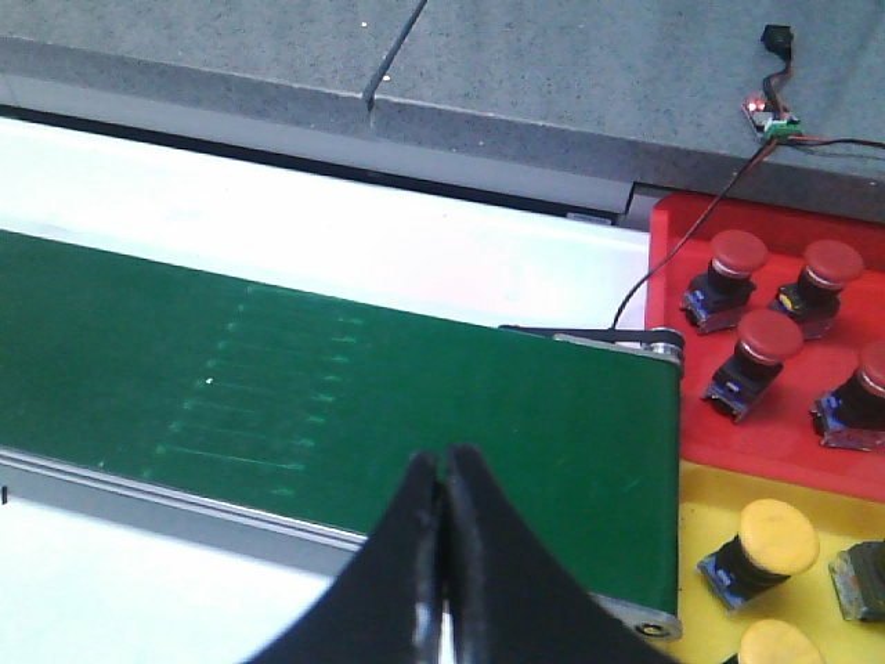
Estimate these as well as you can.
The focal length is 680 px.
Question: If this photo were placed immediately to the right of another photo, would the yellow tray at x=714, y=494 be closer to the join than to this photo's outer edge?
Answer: no

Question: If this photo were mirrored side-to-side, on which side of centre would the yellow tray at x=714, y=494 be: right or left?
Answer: left

